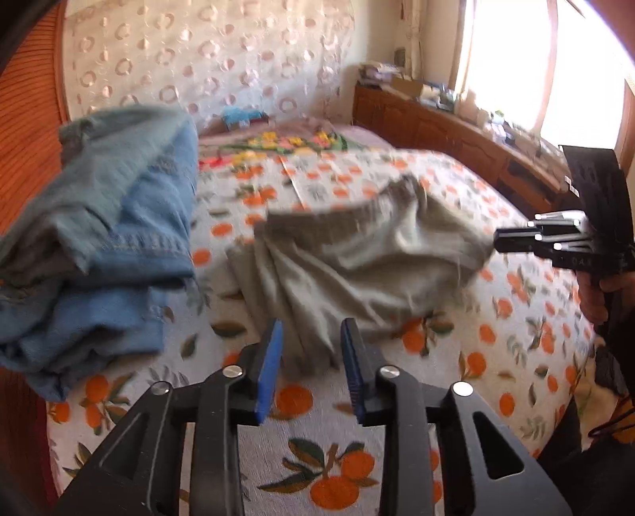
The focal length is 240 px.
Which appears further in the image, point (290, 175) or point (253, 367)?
point (290, 175)

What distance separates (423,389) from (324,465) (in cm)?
8.4

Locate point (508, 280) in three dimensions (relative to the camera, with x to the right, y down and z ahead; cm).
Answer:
(21.7, 1.5, 20.9)

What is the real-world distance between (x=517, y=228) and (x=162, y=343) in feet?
1.07

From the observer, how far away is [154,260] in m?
0.11

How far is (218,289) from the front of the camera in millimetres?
180

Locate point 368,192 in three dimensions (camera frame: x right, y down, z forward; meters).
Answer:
(0.069, -0.093, 0.288)

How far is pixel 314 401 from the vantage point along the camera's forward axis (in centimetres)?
13.1

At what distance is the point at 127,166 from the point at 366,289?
0.563 feet

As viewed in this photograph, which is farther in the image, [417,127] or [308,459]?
[417,127]

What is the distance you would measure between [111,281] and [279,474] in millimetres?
135

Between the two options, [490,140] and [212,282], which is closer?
[212,282]

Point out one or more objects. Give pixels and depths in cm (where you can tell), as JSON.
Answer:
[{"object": "bright window", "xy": [512, 60]}, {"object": "low wooden cabinet", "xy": [444, 126], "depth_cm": 120.1}]

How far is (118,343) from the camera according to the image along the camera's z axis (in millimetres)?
109

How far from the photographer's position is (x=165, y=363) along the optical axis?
13.5 centimetres

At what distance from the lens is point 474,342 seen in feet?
0.52

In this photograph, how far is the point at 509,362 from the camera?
0.479 feet

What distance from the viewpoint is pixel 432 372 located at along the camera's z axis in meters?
0.14
